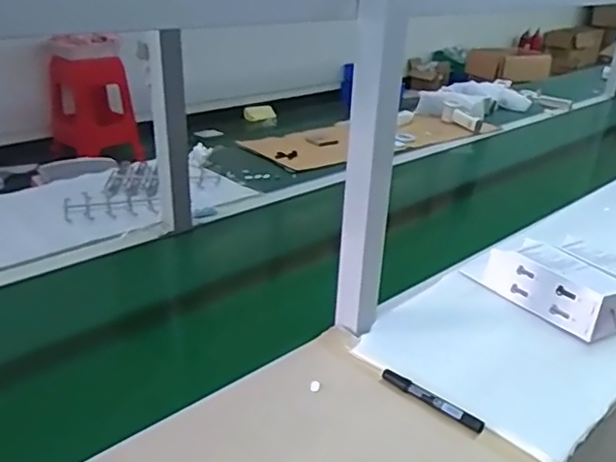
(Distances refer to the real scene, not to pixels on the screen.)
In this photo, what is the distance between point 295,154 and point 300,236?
206 mm

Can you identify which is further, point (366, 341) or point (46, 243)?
point (46, 243)

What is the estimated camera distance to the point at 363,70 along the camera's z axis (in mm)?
667

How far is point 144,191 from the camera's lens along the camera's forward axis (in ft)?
3.957

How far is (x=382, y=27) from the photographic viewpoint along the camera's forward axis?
25.15 inches

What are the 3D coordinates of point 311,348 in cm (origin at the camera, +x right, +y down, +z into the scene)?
(0.4, 15.2, 76.9)

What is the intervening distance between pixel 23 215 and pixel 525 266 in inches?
33.86

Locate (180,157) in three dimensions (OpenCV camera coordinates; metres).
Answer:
(-0.220, -0.126, 1.049)

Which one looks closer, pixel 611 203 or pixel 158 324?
pixel 158 324

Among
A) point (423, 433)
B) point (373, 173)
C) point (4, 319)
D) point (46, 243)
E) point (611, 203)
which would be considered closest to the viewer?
point (423, 433)

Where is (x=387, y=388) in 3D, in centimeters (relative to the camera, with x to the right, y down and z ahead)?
(9.4, 18.7, 69.8)

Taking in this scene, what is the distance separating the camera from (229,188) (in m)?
1.297

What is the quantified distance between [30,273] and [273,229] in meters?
0.558

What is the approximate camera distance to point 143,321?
85.3 centimetres

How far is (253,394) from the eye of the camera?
0.677 metres

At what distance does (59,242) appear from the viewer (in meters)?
1.027

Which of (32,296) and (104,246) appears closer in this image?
(32,296)

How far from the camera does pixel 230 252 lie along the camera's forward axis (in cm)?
128.4

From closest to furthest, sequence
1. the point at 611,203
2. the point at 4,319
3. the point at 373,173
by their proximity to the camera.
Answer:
the point at 373,173 < the point at 4,319 < the point at 611,203

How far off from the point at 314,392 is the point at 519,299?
0.360m

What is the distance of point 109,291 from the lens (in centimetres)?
104.0

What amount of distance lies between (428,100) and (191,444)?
4.942 feet

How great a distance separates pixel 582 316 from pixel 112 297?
0.757 metres
